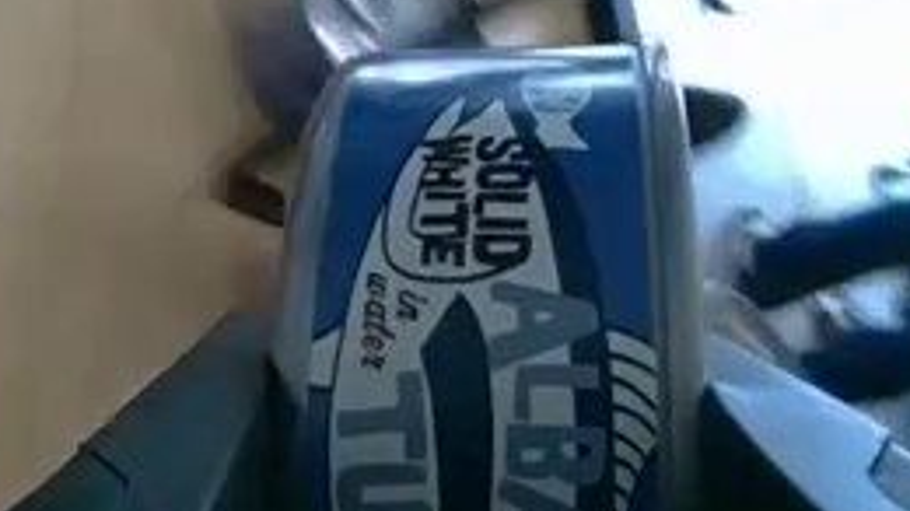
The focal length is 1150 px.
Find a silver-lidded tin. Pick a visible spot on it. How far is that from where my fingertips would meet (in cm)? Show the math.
Where the fingertips would meet: at (477, 356), depth ≈ 10.9 cm
Silver-lidded tin: at (491, 337), depth ≈ 8.5 cm
Ahead = object depth - fingertip depth = 8.5 - 10.9 = -2.4 cm
Right of the fingertips ≈ -0.1 cm
Down from the fingertips ≈ -0.5 cm
Distance = √(ahead² + right² + down²) = √((-2.4)² + (-0.1)² + (-0.5)²) = 2.5 cm
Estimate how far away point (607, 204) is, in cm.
8.9
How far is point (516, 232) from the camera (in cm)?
8.8
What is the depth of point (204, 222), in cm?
30.5
